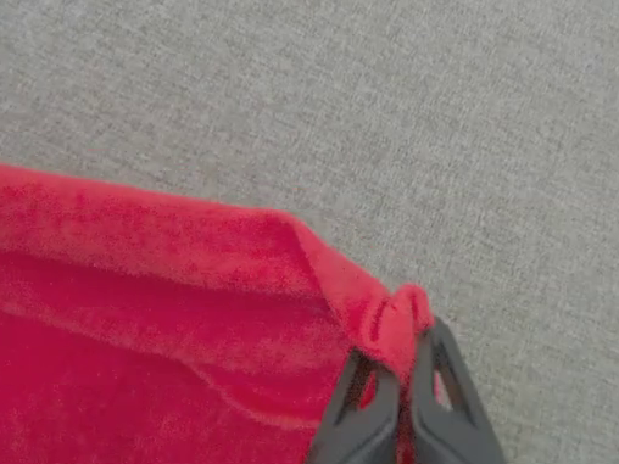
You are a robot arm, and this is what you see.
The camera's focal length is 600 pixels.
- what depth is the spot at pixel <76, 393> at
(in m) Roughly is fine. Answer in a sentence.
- The spot at pixel <76, 393> lies at roughly 0.14 metres from the camera.
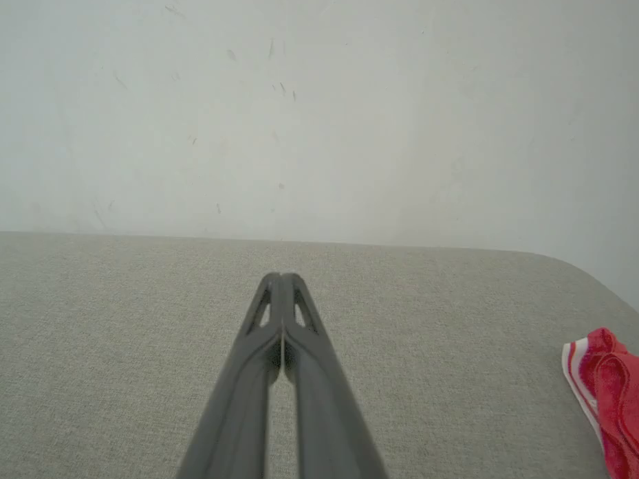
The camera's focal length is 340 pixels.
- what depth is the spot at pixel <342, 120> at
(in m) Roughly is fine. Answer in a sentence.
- The spot at pixel <342, 120> lies at roughly 0.59 metres from the camera.
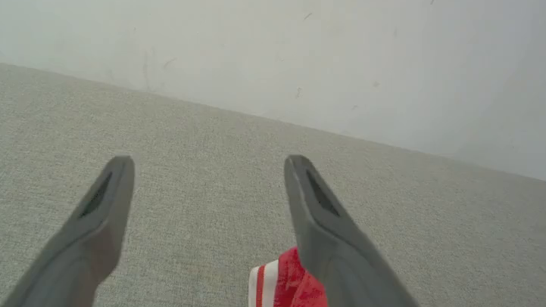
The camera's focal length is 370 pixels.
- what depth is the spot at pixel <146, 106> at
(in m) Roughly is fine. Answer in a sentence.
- The spot at pixel <146, 106> lies at roughly 0.42 metres from the camera.
